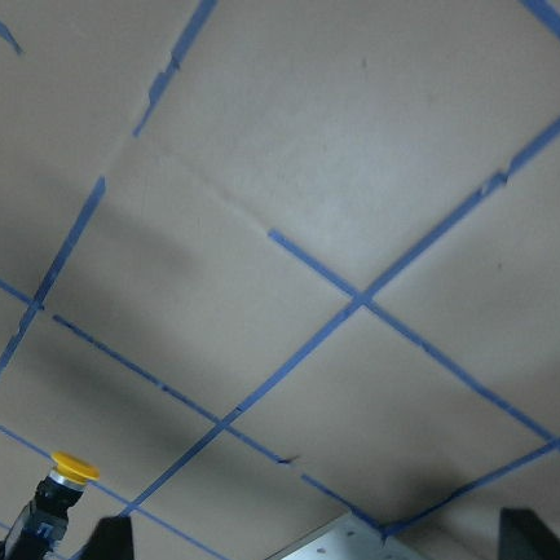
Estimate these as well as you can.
hmm, the yellow button at 71,466... left of my hand or right? left
By how much should the gripper move forward to bring its tips level with the yellow button at 71,466? No need to be exact. around 36 cm
